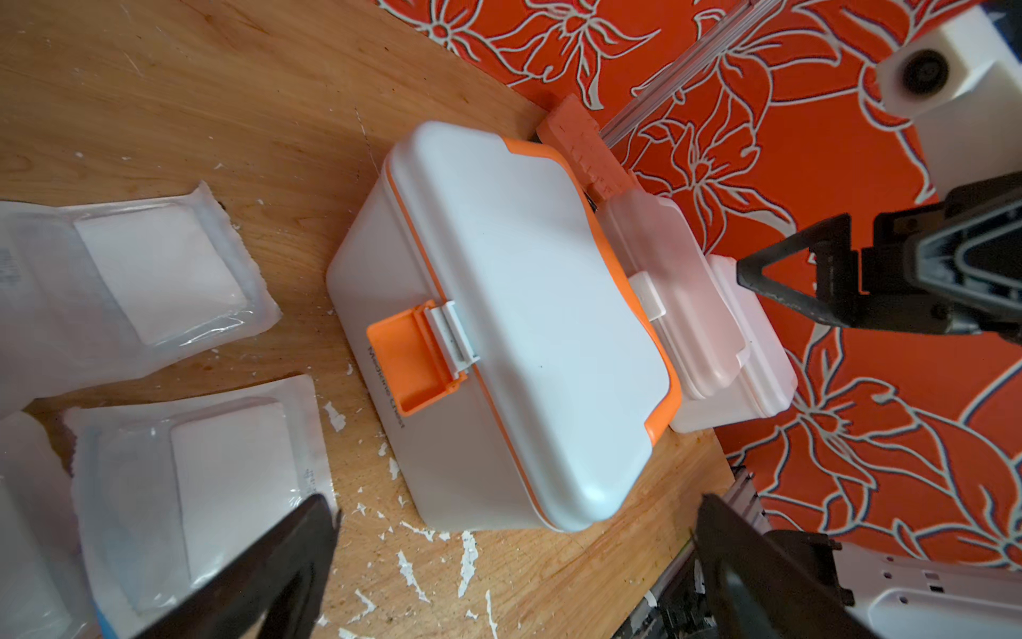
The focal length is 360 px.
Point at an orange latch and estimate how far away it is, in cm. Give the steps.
Pixel: (402, 340)
Edges: (398, 314), (435, 401)
Span in pixels = √((435 − 398)² + (401 − 314)²) = 95 px
Real span ≈ 4.5 cm
Depth = focal length × real span ÷ span in pixels = 360 × 4.5 ÷ 95 = 17.1 cm
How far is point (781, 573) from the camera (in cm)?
6.8
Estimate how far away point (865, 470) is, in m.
0.557
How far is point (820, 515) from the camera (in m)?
0.598
